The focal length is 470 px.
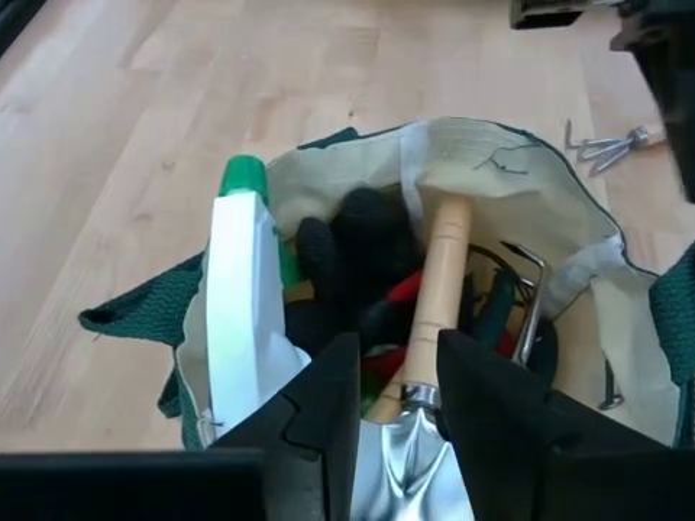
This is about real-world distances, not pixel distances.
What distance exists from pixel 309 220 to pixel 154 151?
0.24 m

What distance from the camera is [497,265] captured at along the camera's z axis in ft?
0.71

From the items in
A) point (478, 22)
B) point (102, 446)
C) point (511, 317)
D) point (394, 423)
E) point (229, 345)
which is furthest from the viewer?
point (478, 22)

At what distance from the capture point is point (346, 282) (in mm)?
197

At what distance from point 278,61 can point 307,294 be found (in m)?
0.31

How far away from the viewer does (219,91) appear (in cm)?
40.6

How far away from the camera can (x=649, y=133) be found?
1.189 ft

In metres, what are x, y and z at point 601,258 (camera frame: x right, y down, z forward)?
(0.094, -0.001, 0.172)

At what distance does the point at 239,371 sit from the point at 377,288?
9.9 cm

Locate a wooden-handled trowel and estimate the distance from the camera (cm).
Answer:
(437, 290), 18.7 cm

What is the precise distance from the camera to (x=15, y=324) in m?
0.29

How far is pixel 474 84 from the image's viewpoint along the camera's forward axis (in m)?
0.41

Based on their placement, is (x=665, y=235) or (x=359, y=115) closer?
(x=665, y=235)

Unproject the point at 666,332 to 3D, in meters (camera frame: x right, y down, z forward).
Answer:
(0.095, 0.021, 0.138)

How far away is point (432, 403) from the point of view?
0.532 ft

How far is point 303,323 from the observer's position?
0.18 meters

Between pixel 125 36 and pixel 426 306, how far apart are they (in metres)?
0.43

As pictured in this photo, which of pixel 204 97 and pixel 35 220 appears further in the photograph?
pixel 204 97
